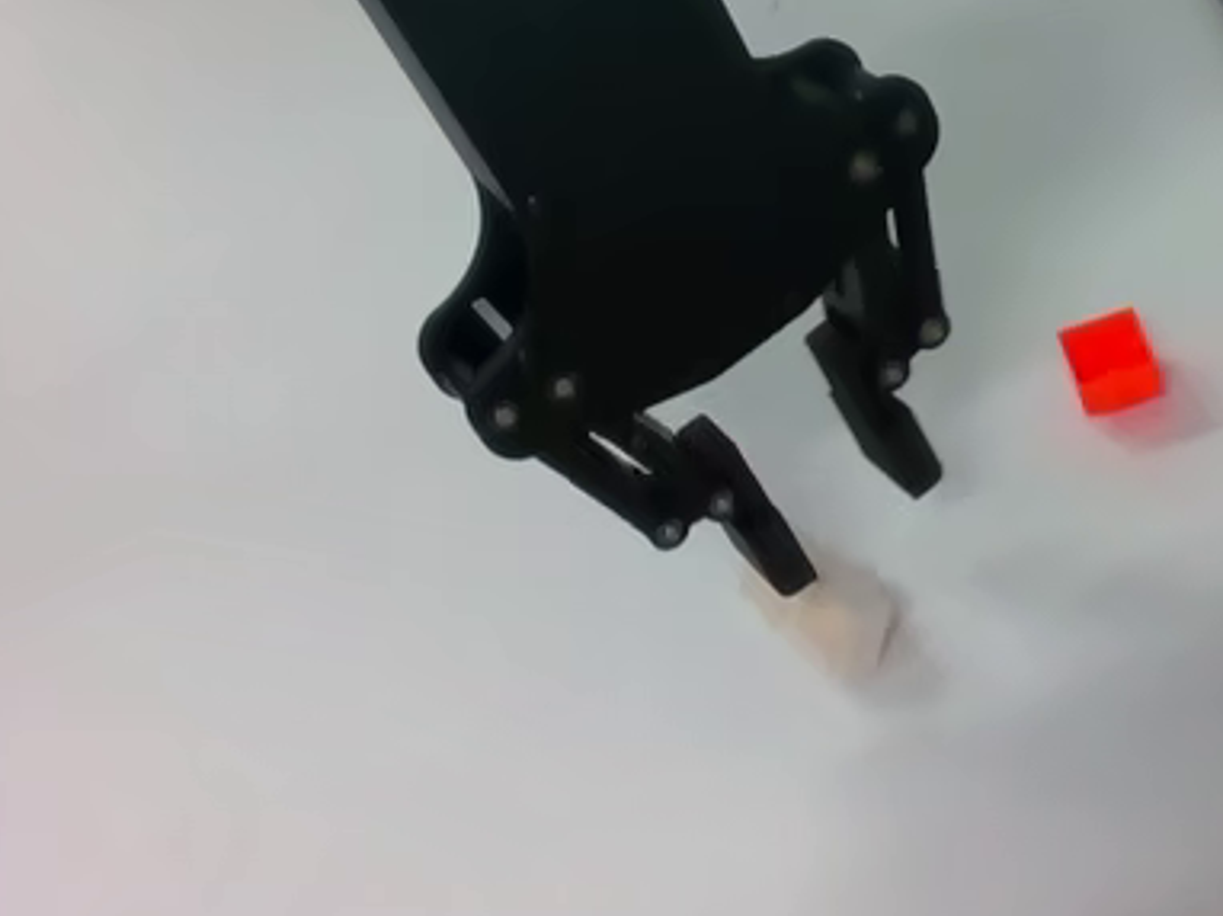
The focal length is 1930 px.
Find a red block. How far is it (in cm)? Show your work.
Pixel: (1115, 366)
Edge pixels: (1098, 318), (1132, 411)
Span in pixels = sqrt((1132 - 1098)^2 + (411 - 318)^2) = 99 px
Physical span ≈ 1.9 cm
Depth = focal length * physical span / span in pixels = 1930 * 1.9 / 99 = 37.0 cm
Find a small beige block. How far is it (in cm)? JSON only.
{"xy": [840, 629], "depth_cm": 34.6}
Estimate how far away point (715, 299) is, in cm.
26.8
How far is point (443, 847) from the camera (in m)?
0.357
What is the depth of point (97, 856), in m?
0.381
